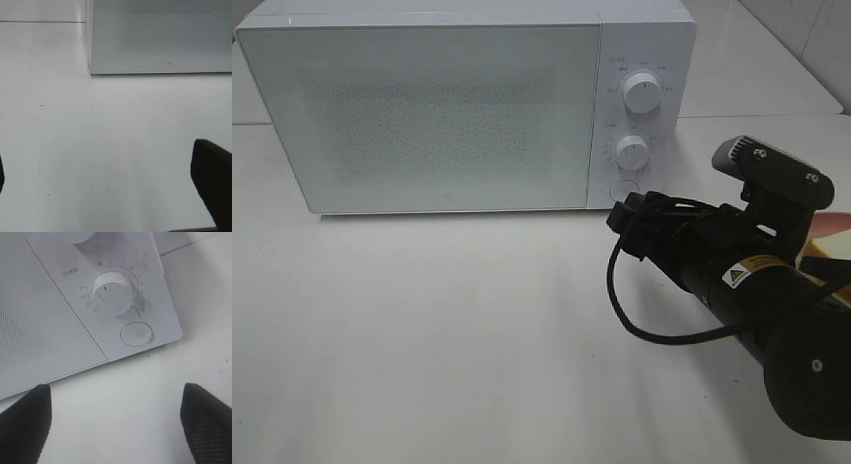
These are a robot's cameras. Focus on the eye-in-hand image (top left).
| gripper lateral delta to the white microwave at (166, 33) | Right by 14 centimetres |
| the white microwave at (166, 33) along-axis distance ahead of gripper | 39 centimetres |
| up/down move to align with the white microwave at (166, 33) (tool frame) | Up by 4 centimetres |
